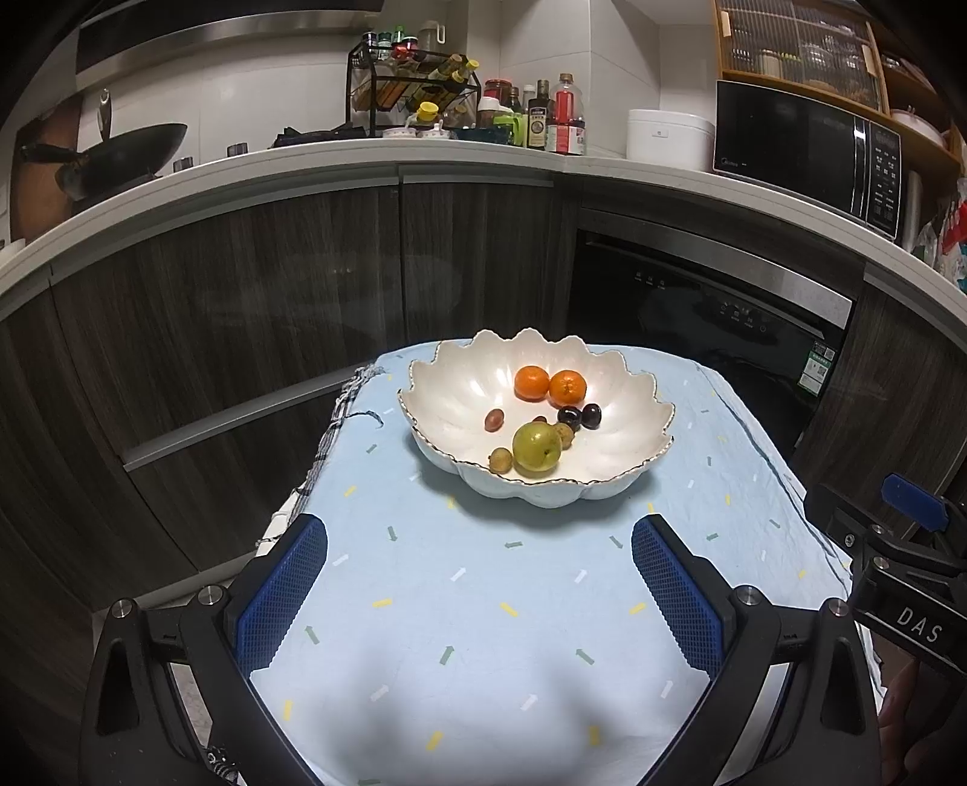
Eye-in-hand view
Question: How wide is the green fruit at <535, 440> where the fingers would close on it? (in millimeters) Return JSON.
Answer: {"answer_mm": 47}

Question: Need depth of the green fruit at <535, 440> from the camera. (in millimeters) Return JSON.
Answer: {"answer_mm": 339}

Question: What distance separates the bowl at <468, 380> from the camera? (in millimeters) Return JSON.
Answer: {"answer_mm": 463}

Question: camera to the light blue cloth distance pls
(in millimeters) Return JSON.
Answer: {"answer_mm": 223}

